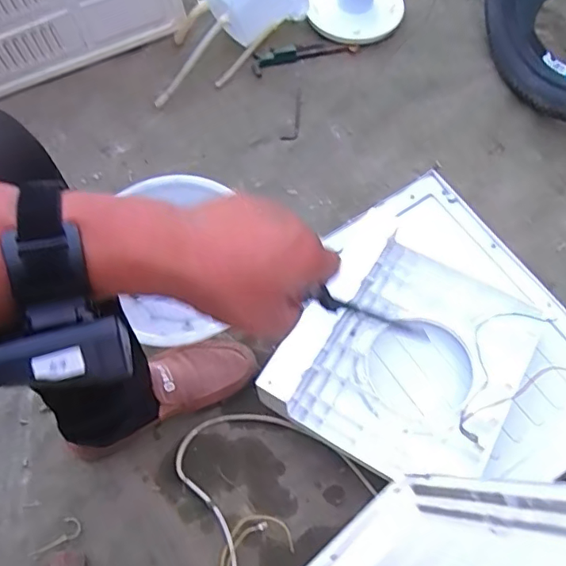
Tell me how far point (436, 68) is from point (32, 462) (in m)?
0.876

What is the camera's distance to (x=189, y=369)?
697 mm

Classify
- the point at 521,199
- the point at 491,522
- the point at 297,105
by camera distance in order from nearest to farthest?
the point at 491,522 < the point at 521,199 < the point at 297,105

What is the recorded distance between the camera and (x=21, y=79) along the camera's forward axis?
0.943 metres

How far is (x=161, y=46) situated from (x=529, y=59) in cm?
63.4

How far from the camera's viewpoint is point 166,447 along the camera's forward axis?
704mm

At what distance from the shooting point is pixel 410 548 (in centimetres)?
48.6

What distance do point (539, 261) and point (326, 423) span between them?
0.400 m

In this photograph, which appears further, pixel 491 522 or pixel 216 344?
pixel 216 344

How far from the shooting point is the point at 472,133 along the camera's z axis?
2.812ft

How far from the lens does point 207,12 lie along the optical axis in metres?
0.895

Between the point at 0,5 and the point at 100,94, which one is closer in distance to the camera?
the point at 0,5

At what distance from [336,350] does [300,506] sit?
0.660 ft

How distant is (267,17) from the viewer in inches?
35.06

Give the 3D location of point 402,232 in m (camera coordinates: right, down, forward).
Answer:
(0.171, -0.072, 0.762)

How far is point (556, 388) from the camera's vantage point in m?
0.685

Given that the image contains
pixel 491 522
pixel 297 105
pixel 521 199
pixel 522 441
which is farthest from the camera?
pixel 297 105

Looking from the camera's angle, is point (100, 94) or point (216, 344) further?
point (100, 94)

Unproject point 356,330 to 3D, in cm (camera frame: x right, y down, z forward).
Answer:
(10.0, 6.5, 72.3)

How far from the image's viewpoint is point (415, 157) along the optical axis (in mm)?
844

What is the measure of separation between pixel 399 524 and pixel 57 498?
431 mm

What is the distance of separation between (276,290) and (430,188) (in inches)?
21.46

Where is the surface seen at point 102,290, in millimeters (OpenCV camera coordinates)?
(-101, 4, 298)
